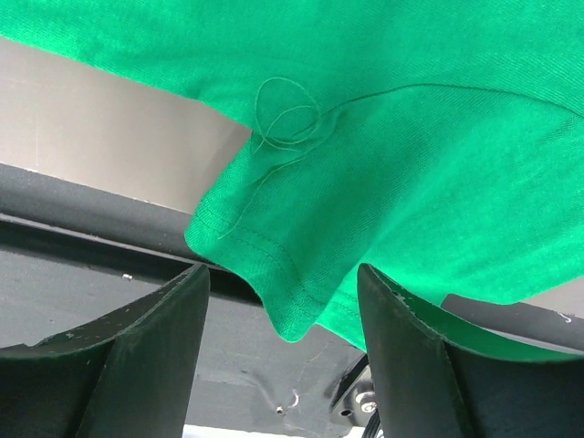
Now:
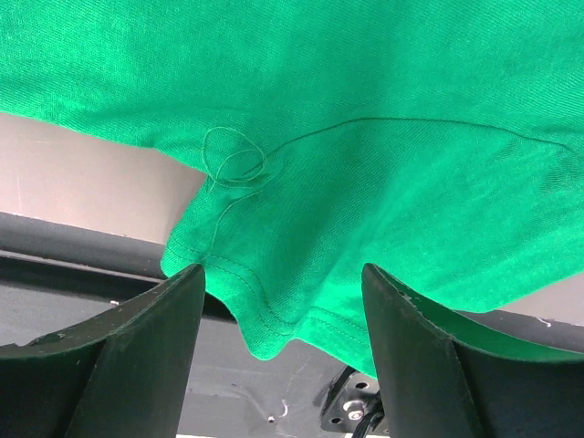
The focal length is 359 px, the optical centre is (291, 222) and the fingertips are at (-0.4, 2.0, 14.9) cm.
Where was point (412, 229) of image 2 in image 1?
[452, 210]
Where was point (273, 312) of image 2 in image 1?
[306, 290]
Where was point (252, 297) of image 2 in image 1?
[281, 275]
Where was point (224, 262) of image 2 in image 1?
[254, 236]
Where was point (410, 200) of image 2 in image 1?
[455, 178]
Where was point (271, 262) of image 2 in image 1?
[305, 237]
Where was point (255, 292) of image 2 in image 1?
[285, 270]
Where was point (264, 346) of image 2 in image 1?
[292, 327]
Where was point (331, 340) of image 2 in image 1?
[352, 327]
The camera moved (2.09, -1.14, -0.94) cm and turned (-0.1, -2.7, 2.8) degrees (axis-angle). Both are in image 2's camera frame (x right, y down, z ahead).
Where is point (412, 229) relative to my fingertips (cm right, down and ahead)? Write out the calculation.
Match in image 1: (452, 210)
Lens distortion: small
Corrected for the turn = (452, 210) rotated by (0.1, 2.7, -2.8) degrees = (472, 201)
Shift in x = 472 - 412 = 60 px
Pixels from centre = 472 - 291 = 181 px
Depth = (focal length · move right - pixels from centre · move ahead) / shift = (359 · 2.09 - 181 · (-0.94)) / 60 = (750.31 - (-170.14)) / 60 = 920.45 / 60 = 15.3 cm
Right of the camera = (x - centre x) · depth / focal length = (412 - 291) · 15.3 / 359 = 5.2 cm
Down from the camera = (y - centre y) · depth / focal length = (229 - 222) · 15.3 / 359 = 0.3 cm
Offset = (right, down, depth) - fingertips = (5.2, 0.3, 15.3) - (-0.4, 2.0, 14.9) = (5.6, -1.7, 0.4) cm
If I closed now, would that point be between the fingertips? no
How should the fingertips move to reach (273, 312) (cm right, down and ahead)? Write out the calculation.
Match in image 1: (306, 290)
Lens distortion: small
Corrected for the turn = (306, 290) rotated by (0.1, 2.7, -2.8) degrees = (326, 288)
Shift in x = 326 - 273 = 53 px
Pixels from centre = 326 - 291 = 35 px
Depth = (focal length · move right - pixels from centre · move ahead) / shift = (359 · 2.09 - 35 · (-0.94)) / 53 = (750.31 - (-32.9)) / 53 = 783.21 / 53 = 14.8 cm
Right of the camera = (x - centre x) · depth / focal length = (273 - 291) · 14.8 / 359 = -0.7 cm
Down from the camera = (y - centre y) · depth / focal length = (312 - 222) · 14.8 / 359 = 3.7 cm
Offset = (right, down, depth) - fingertips = (-0.7, 3.7, 14.8) - (-0.4, 2.0, 14.9) = (-0.3, 1.7, -0.1) cm
If I closed now, would that point be between the fingertips? maybe
